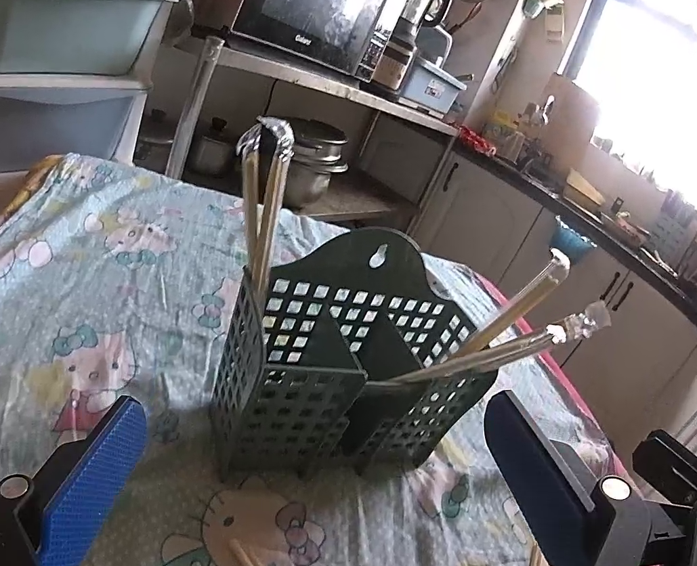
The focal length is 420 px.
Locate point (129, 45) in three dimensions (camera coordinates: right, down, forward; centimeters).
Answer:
(-33.1, -37.6, 51.1)

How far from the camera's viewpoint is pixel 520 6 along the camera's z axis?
151.0cm

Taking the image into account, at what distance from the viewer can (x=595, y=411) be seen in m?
1.409

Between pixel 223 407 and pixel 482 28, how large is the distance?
6.381 ft

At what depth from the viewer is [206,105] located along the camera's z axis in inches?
40.60

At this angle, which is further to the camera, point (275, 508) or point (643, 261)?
point (643, 261)

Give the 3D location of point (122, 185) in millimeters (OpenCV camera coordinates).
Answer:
(-298, -132, 490)

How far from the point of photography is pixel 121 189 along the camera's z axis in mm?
484

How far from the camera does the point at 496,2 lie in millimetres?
1504

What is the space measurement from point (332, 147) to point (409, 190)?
2.410 feet

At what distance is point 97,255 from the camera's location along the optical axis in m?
0.364

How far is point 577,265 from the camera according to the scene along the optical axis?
136.9 cm

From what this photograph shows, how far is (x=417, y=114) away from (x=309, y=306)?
1.075m

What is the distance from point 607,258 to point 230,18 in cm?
138.4

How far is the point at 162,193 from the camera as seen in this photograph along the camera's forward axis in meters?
0.530

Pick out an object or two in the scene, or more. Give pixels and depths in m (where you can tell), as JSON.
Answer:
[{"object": "holder", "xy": [344, 372], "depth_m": 0.221}, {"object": "cloth", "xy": [53, 332], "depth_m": 0.266}, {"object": "bright window", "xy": [669, 54]}]

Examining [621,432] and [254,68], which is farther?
[621,432]

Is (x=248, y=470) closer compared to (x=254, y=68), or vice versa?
(x=248, y=470)
